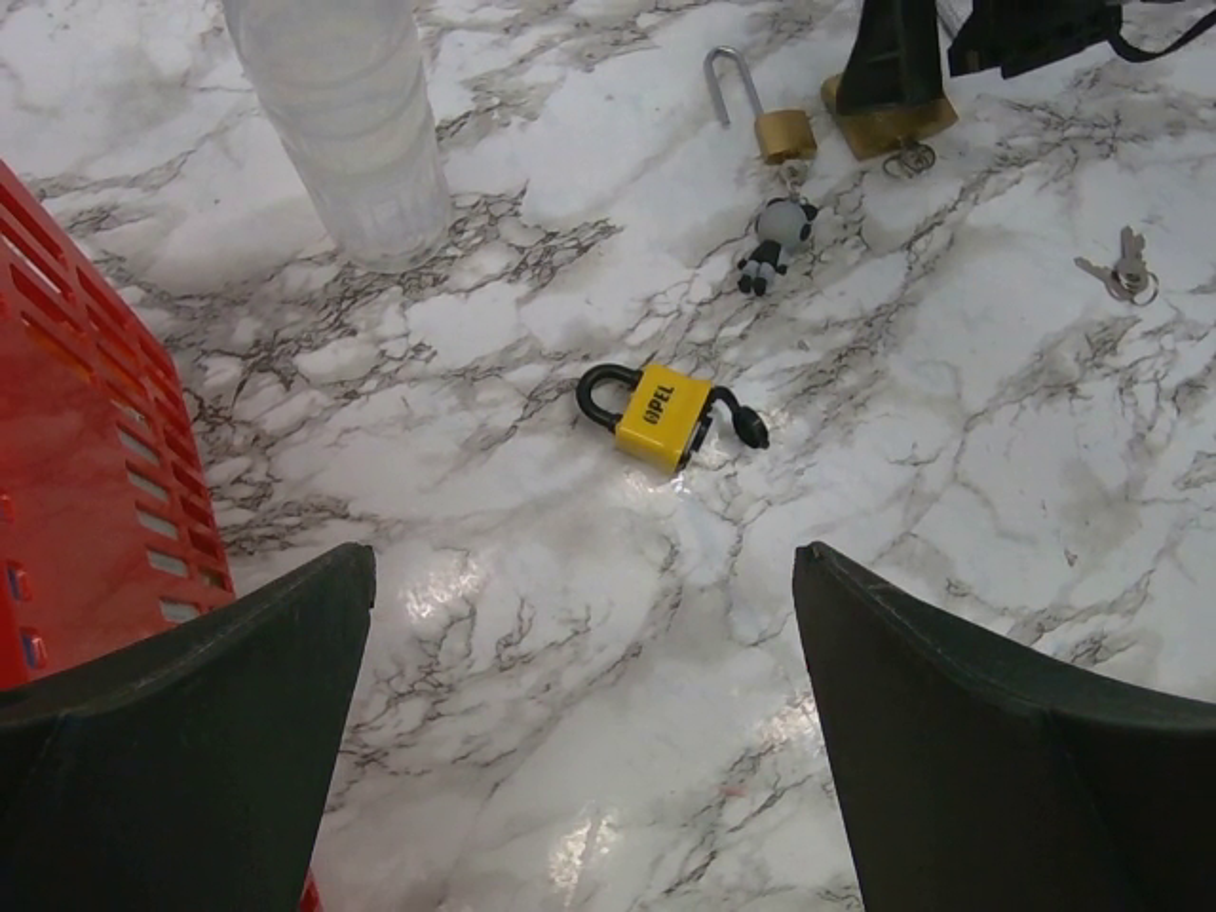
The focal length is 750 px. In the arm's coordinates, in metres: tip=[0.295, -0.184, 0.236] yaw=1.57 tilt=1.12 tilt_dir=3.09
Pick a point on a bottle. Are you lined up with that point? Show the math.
Bottle: at (331, 65)
Where the gripper would land if lowered straight down: (551, 614)
Error right in the picture ~ -0.082 m
Error up in the picture ~ 0.174 m
Picture right, in the arm's axes = (cos(yaw), sin(yaw)) = (cos(1.57), sin(1.57)) = (0.001, 1.000)
Picture up, in the arm's axes = (-sin(yaw), cos(yaw)) = (-1.000, 0.001)
Move = error right * picture right + error up * picture up = -0.082 * (0.001, 1.000) + 0.174 * (-1.000, 0.001) = (-0.174, -0.082) m
Target = tip + move = (0.295, -0.184) + (-0.174, -0.082) = (0.121, -0.266) m
Length of the move = sqrt((-0.174)**2 + (-0.082)**2) = 0.192 m
Lined up (within 0.02 m)? 0.192 >= 0.02, so no
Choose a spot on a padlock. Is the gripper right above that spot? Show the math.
Padlock: at (660, 428)
Where the gripper would land if lowered straight down: (551, 614)
Error right in the picture ~ 0.049 m
Error up in the picture ~ 0.086 m
Picture right, in the arm's axes = (cos(yaw), sin(yaw)) = (cos(1.57), sin(1.57)) = (0.001, 1.000)
Picture up, in the arm's axes = (-sin(yaw), cos(yaw)) = (-1.000, 0.001)
Move = error right * picture right + error up * picture up = 0.049 * (0.001, 1.000) + 0.086 * (-1.000, 0.001) = (-0.086, 0.049) m
Target = tip + move = (0.295, -0.184) + (-0.086, 0.049) = (0.209, -0.135) m
Length of the move = sqrt((-0.086)**2 + 0.049**2) = 0.099 m
Lined up (within 0.02 m)? 0.099 >= 0.02, so no
